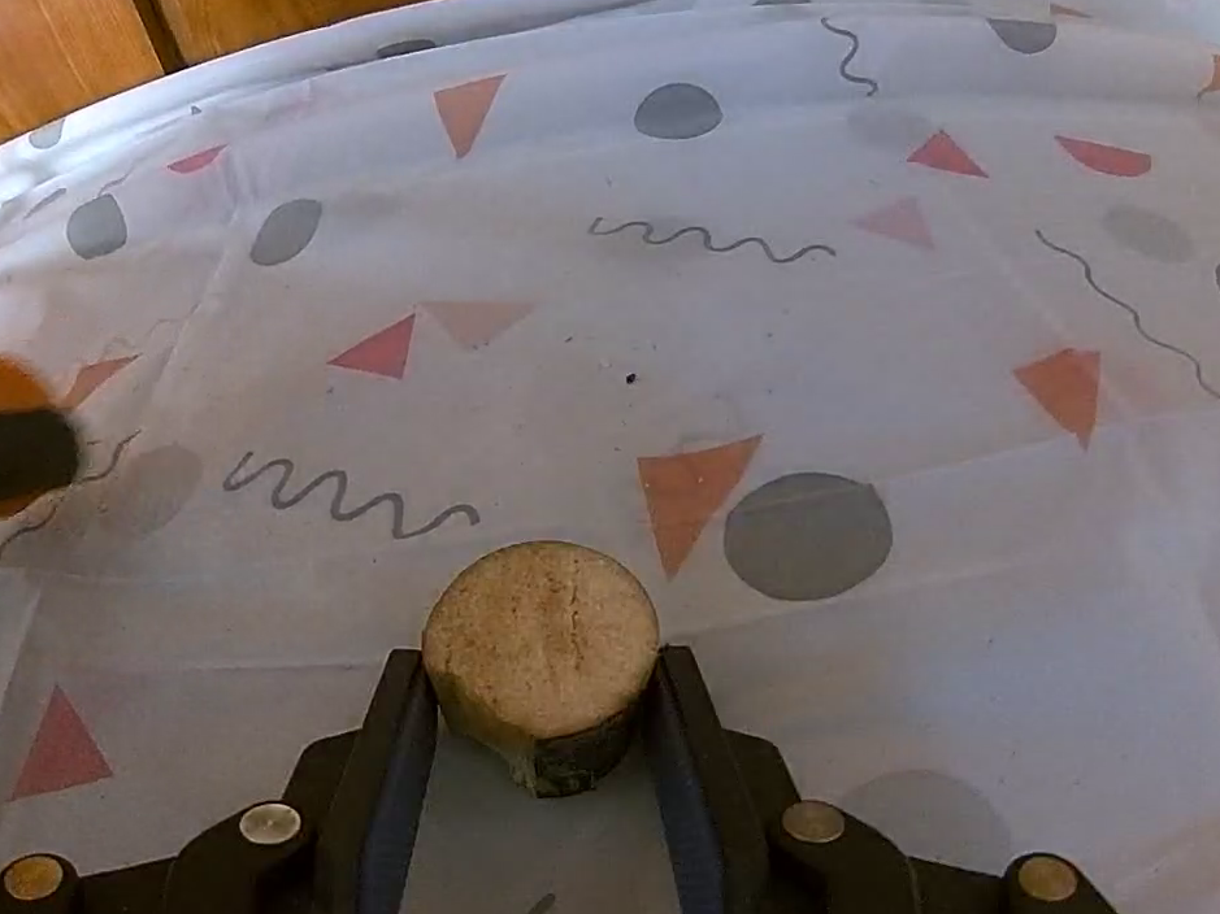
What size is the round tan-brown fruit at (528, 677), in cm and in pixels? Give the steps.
Physical size ~ 3.2 cm
Opposite edges: (474, 740), (624, 568)
Size in pixels = sqrt((624 - 474)**2 + (740 - 568)**2) = 228 px
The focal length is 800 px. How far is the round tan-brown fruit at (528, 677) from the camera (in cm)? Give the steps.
Distance from the camera = focal length * physical size / size in pixels = 800 * 3.2 / 228 = 11.2 cm
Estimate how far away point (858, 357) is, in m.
0.16
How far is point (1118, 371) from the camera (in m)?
0.14
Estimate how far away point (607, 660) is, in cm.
10.5
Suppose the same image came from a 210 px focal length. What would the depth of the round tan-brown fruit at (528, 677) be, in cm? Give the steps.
Distance from the camera = focal length * physical size / size in pixels = 210 * 3.2 / 228 = 2.9 cm
